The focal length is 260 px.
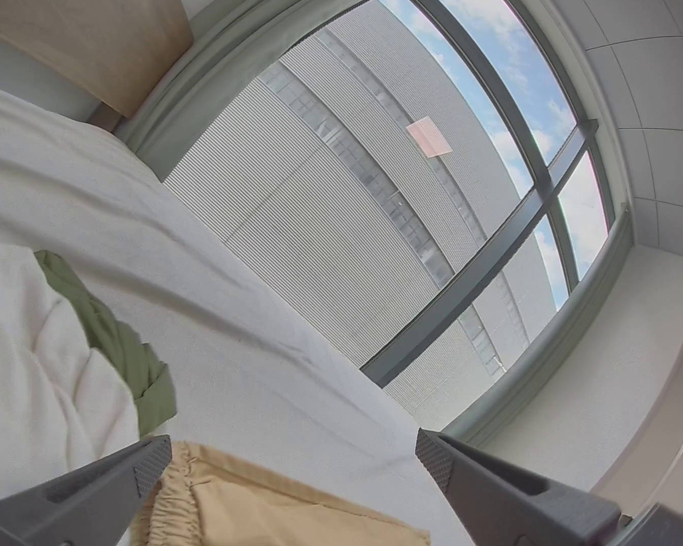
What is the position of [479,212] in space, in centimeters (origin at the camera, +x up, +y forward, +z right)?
(34.2, 141.8, 77.1)

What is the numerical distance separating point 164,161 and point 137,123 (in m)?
0.177

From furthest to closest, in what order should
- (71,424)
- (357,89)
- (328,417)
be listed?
(357,89), (328,417), (71,424)

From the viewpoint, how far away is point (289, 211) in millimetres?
1071

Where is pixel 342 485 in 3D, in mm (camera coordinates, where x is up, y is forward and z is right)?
(-266, 272, 13)

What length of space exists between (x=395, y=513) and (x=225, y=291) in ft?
1.608

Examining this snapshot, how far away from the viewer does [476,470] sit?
0.186ft

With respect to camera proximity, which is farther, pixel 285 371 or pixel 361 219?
pixel 361 219

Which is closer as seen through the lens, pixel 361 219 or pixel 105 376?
pixel 105 376

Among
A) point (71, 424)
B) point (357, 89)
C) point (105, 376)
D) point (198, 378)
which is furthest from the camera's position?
point (357, 89)

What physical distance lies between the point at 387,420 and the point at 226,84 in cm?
125.0

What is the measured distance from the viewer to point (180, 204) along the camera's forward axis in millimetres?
764

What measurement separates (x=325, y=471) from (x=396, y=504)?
18.6cm

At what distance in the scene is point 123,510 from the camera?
0.121 feet

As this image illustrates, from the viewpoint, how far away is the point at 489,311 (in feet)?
4.835

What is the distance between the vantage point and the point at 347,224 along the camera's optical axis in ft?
3.849

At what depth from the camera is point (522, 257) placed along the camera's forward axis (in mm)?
1492

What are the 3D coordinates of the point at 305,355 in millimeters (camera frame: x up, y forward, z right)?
(-195, 603, -83)

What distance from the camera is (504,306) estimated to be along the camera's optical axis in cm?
151.0

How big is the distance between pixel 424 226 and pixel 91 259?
4.328 ft

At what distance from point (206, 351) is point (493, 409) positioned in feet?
5.948

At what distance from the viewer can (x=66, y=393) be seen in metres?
0.071

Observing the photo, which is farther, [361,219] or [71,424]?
[361,219]
